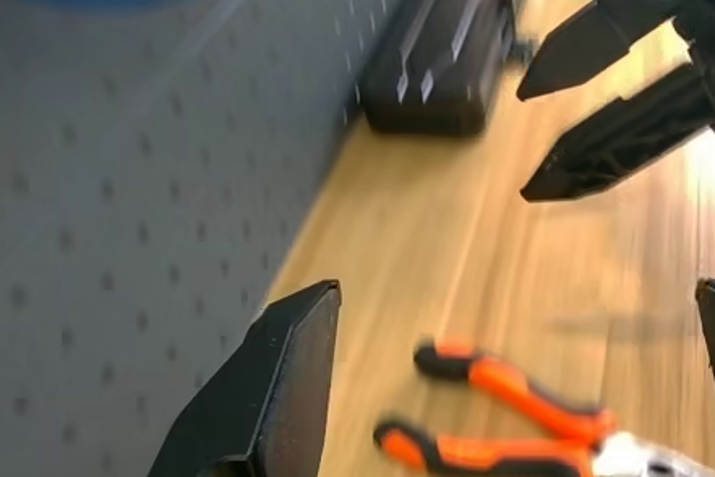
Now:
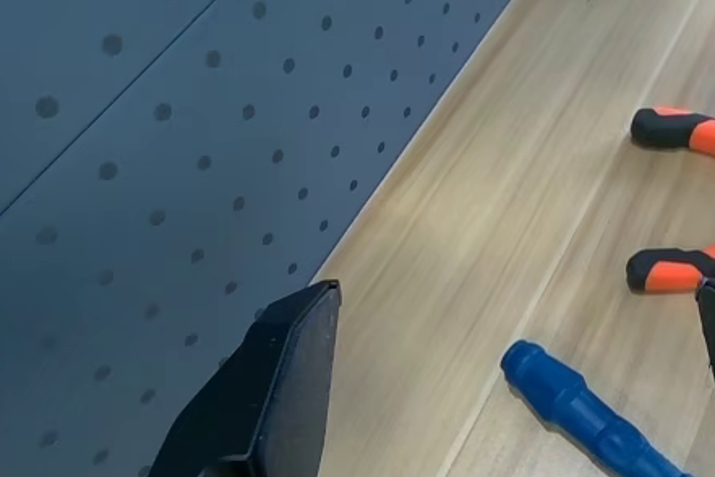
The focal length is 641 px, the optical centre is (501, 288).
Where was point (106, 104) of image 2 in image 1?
out of view
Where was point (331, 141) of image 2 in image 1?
[101, 453]
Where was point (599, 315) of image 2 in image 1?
out of view
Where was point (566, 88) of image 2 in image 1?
[370, 315]
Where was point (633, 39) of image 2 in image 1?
[428, 252]
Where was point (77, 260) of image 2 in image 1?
out of view
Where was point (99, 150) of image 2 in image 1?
out of view
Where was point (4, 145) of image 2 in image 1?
out of view
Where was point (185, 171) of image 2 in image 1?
out of view
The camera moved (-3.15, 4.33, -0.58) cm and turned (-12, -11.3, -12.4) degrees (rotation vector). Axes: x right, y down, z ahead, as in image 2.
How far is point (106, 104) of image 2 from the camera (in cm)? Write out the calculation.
In image 1: out of view, so can't triangulate
Depth by eye: about 17.6 cm
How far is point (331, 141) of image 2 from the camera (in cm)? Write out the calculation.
In image 1: (101, 453)
Lens distortion: small
With the camera's turn undone = (101, 453) rotated by (12, 11.3, 12.4) degrees = (255, 241)
Disparity in y = 241 - 141 = 100 px
Pixels from centre = 241 - 288 = -47 px
Depth = (focal length * move down - pixels from centre * move ahead) / disparity = (641 * 4.33 - (-47) * (-0.58)) / 100 = (2775.53 - 27.26) / 100 = 2748.27 / 100 = 27.5 cm
